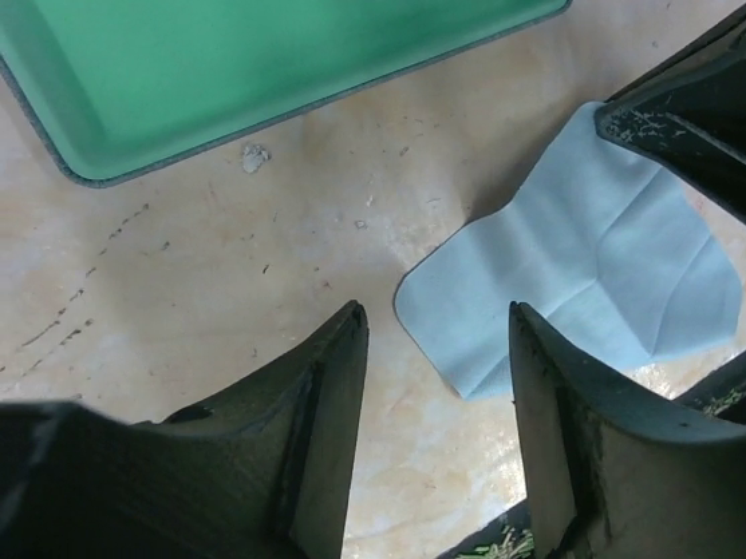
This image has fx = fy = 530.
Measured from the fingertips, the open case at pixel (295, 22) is 3.8 inches away.
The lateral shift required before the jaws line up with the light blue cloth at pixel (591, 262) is 2.4 inches to the right.
